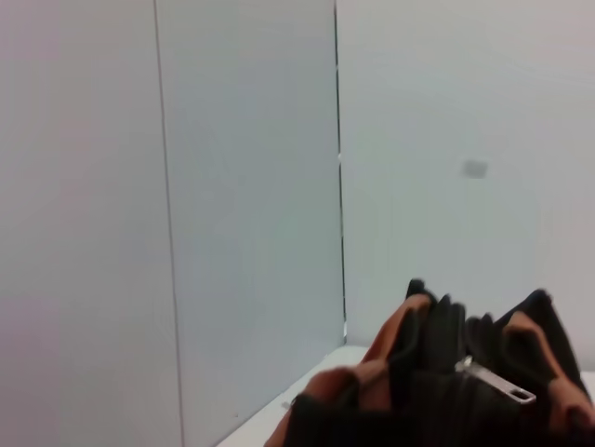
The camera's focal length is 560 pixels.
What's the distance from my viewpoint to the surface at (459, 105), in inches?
~30.2 in

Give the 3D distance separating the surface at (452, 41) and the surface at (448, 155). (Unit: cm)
~15.0 cm

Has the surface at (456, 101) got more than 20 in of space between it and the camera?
Yes

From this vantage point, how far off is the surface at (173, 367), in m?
~0.513 m

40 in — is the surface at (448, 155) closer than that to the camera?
Yes

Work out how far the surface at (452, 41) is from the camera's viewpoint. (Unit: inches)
~29.9 in

